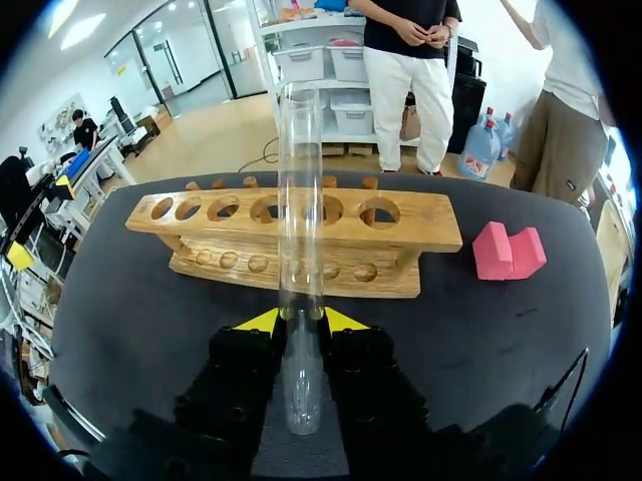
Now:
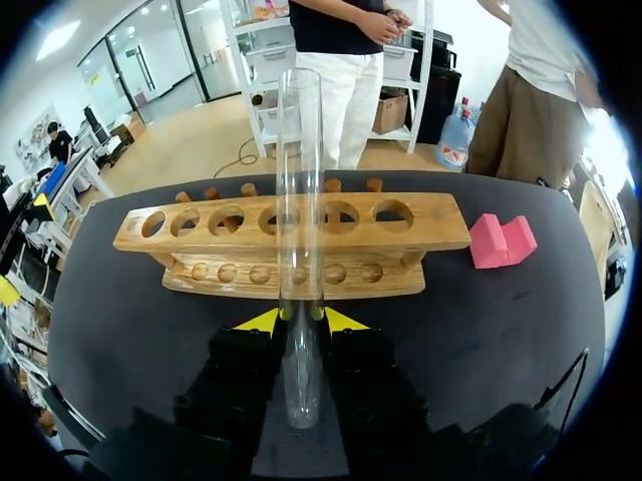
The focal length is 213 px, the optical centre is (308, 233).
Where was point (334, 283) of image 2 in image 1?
[326, 278]
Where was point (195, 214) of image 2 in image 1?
[199, 202]
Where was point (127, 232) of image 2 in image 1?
[139, 214]
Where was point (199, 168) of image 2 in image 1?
[223, 163]
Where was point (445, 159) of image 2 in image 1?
[468, 170]
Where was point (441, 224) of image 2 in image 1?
[432, 225]
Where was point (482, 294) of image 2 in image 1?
[482, 306]
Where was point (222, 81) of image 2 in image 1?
[250, 79]
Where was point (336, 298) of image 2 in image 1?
[330, 294]
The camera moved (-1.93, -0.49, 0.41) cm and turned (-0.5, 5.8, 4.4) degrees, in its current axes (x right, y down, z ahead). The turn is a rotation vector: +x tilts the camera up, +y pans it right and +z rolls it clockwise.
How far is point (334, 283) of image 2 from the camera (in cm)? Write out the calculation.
Match in image 1: (326, 278)
Lens distortion: small
Without the rotation = (326, 278) rotated by (0.5, -5.8, -4.4) degrees = (308, 275)
Parallax in x = 308 − 334 = -26 px
Pixels from centre = 308 − 308 = 0 px
Depth = (focal length × move right − pixels from centre × move ahead) / parallax = (213 × (-1.93) − 0 × 0.41) / (-26) = (-411.09 − 0) / (-26) = -411.09 / (-26) = 15.8 cm
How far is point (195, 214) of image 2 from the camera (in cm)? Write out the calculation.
Match in image 1: (199, 202)
Lens distortion: too large to triangulate
Estimated depth ≈ 11.9 cm
